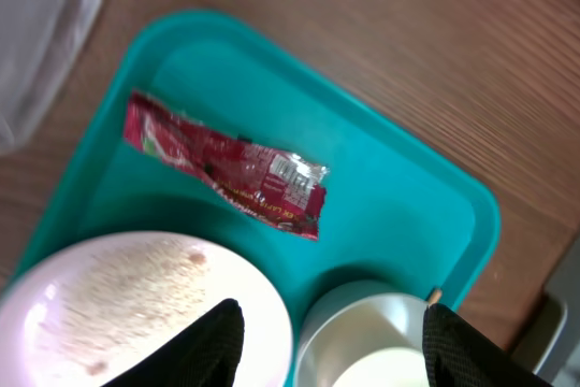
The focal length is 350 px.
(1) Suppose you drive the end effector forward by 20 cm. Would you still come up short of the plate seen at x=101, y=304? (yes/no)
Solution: no
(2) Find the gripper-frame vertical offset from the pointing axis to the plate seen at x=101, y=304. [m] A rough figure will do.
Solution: down 0.09 m
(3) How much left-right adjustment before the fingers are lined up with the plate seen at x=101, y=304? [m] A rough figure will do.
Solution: left 0.15 m
